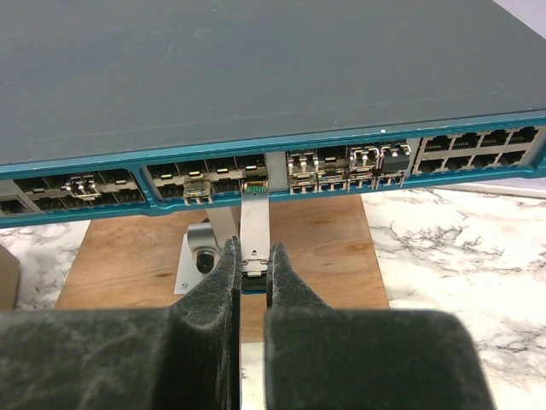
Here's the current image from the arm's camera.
### What's the as-the-crow-flies distance from the surface at 485,85 to the surface at 299,25? Roughly is fine. Use a full sentence.
The Euclidean distance from the surface at 485,85 to the surface at 299,25 measures 5 inches.

### Where along the depth axis is the surface at 408,61, counting from the camera? Roughly is fine. Use a full sentence.
By my estimate, the surface at 408,61 is 7 inches from the camera.

### Between the surface at 472,230 and the surface at 408,61, how far is it? Roughly is fine. Use a full sentence.
The estimated distance from the surface at 472,230 to the surface at 408,61 is 14 inches.

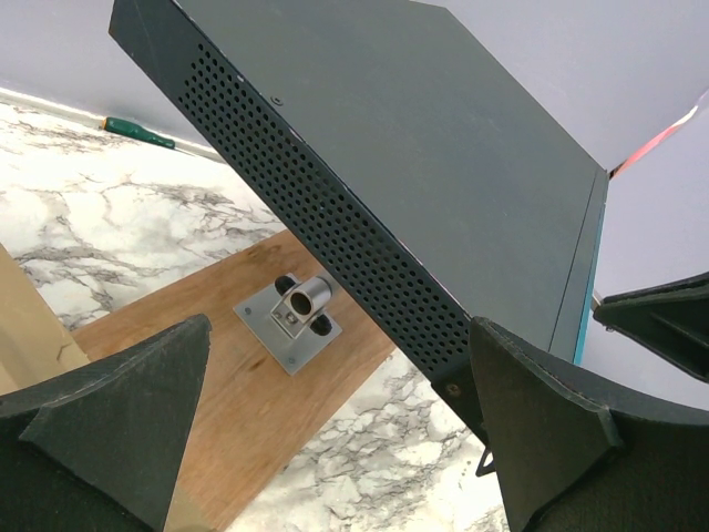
### What's the as-the-crow-flies distance from the surface at 14,314 to the surface at 284,208? Roughly is fine. Use a full sentence.
The Euclidean distance from the surface at 14,314 to the surface at 284,208 measures 6 inches.

### Where along the depth axis is the surface at 65,80, counting from the camera? Roughly is fine. Use a full sentence.
By my estimate, the surface at 65,80 is 20 inches from the camera.

### Between the surface at 65,80 and the surface at 398,33, how far is it? Roughly is fine. Use a full sentence.
The estimated distance from the surface at 65,80 to the surface at 398,33 is 17 inches.

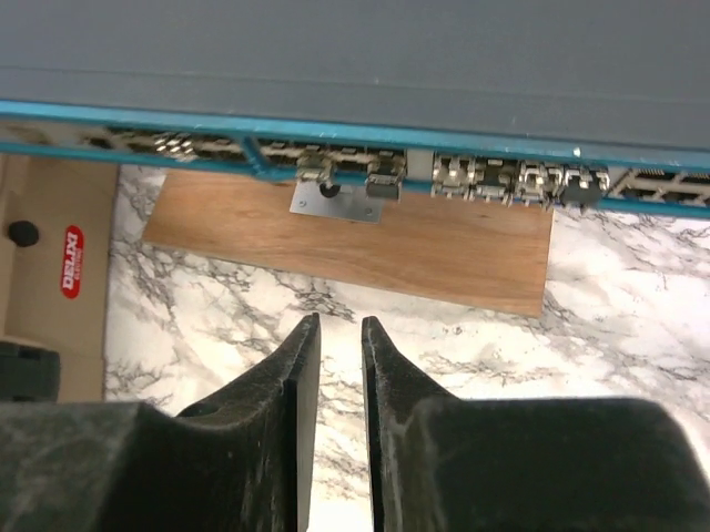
### What's the as-the-crow-flies distance from the surface at 348,390 to the surface at 40,300? Roughly is fine. Use a full sentence.
The Euclidean distance from the surface at 348,390 to the surface at 40,300 measures 12 inches.

### Where along the depth axis is the surface at 348,390, counting from the camera? Roughly is fine. Use a full sentence.
By my estimate, the surface at 348,390 is 17 inches from the camera.

### Between the surface at 297,164 and the surface at 466,211, how far is it? Roughly is fine. Use a full sentence.
The estimated distance from the surface at 297,164 to the surface at 466,211 is 12 inches.

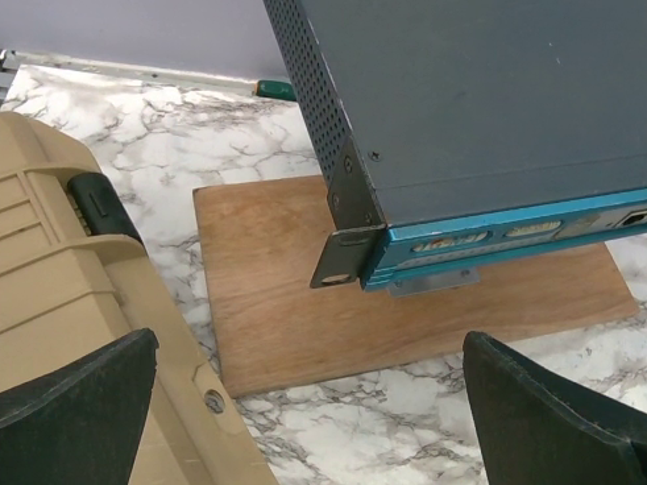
### What's the as-the-crow-flies distance from the surface at 558,309 to the surface at 567,91? Roughly is fine. Use a full sentence.
The Euclidean distance from the surface at 558,309 to the surface at 567,91 measures 14 inches.

### Where along the depth axis is the surface at 168,157, counting from the camera? Roughly is fine. Use a full sentence.
By my estimate, the surface at 168,157 is 23 inches from the camera.

### Between the surface at 168,157 and the surface at 606,90, how far is it? Roughly is fine. Use a full sentence.
The estimated distance from the surface at 168,157 to the surface at 606,90 is 18 inches.

